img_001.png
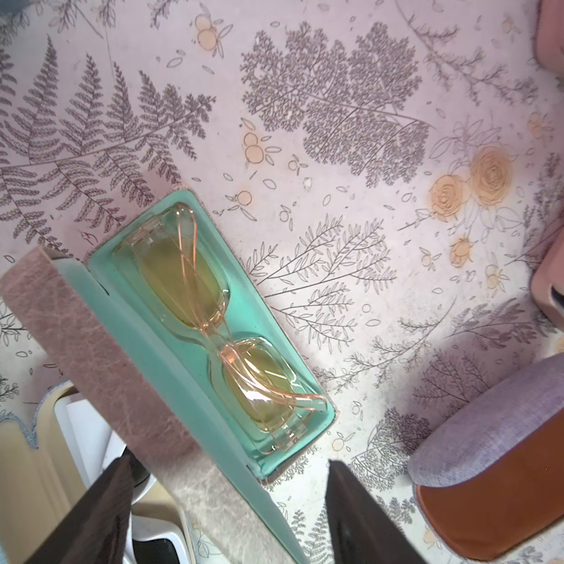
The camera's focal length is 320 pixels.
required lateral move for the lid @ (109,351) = left
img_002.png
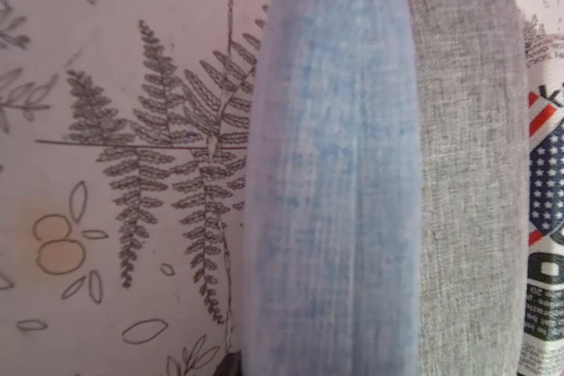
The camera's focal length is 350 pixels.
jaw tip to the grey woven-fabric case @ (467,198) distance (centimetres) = 6.5
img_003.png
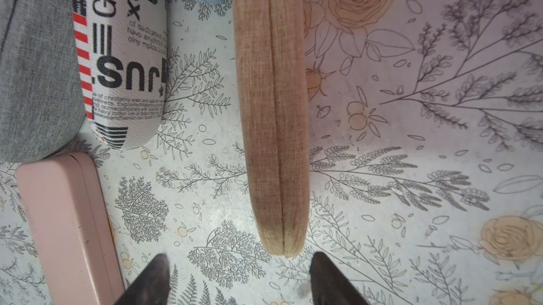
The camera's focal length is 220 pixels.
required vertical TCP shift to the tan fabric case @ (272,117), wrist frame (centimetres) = up: 5.4
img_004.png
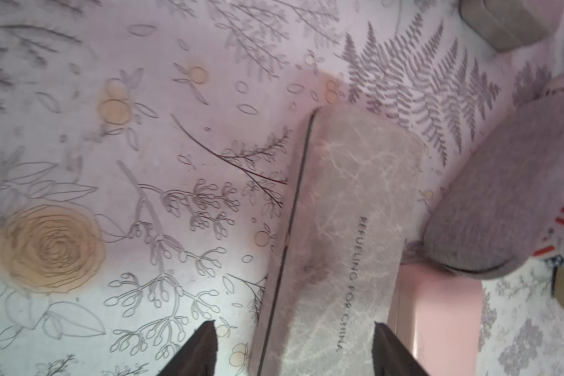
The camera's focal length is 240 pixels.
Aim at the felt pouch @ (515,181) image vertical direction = up
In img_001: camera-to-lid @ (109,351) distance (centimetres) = 9.7
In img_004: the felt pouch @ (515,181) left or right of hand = right
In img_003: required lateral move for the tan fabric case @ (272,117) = right
